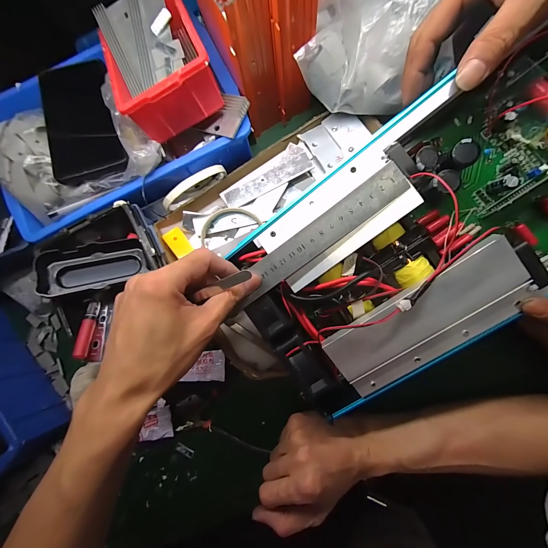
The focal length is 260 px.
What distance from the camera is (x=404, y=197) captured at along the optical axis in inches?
8.31

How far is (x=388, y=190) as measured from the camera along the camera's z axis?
0.21 metres

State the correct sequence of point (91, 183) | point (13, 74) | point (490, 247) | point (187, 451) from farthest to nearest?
point (13, 74) → point (187, 451) → point (91, 183) → point (490, 247)

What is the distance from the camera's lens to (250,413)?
324 millimetres

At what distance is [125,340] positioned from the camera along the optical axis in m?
0.17

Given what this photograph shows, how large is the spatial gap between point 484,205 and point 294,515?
1.114ft

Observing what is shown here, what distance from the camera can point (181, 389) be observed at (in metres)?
0.33

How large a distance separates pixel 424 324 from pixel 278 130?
32.2 cm

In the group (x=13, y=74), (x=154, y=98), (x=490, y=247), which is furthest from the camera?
(x=13, y=74)

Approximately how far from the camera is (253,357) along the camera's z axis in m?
0.31

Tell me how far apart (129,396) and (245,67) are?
1.060 ft

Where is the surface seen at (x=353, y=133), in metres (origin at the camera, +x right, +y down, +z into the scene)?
(0.102, -0.180, 0.334)

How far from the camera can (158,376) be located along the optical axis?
17.5cm

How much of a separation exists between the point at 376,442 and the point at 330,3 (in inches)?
19.07

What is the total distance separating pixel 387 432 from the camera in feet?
0.90

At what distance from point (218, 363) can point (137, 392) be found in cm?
16.3

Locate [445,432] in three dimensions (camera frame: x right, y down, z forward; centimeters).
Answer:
(17.2, 15.9, 26.2)

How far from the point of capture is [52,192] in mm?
287

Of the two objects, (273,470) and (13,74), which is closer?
(273,470)

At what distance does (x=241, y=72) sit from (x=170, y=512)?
50.2 cm

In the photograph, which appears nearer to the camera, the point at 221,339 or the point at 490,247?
the point at 490,247

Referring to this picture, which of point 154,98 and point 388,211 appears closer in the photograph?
point 388,211

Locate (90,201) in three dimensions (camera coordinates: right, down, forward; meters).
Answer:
(-0.207, -0.082, 0.294)
